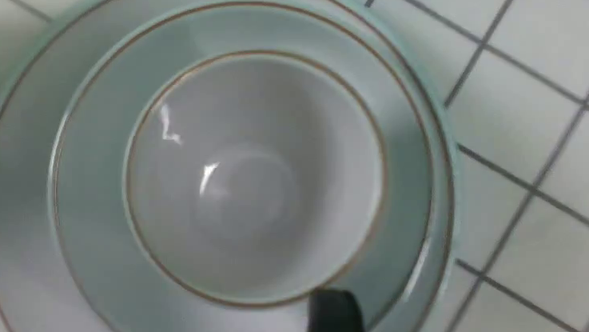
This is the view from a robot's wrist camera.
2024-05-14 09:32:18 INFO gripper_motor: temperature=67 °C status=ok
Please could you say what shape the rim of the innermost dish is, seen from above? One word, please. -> Round
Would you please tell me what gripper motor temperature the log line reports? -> The log line reports a gripper motor temperature of 67 °C.
How far back from the lens is point 312,44? Give it in cm. Just the number. -> 25.8
what depth is point 401,177 at
Give it in cm. Just the number. -> 26.7
Would you say point 341,307 lies more than 5 cm from where the camera is? -> Yes.
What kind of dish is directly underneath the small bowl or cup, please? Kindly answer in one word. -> Plate
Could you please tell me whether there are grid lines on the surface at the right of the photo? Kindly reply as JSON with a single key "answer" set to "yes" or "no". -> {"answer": "yes"}
Please tell me the depth of the cup at pixel 251,182 as seen from the camera. Give it in cm. Just the number. -> 26.8
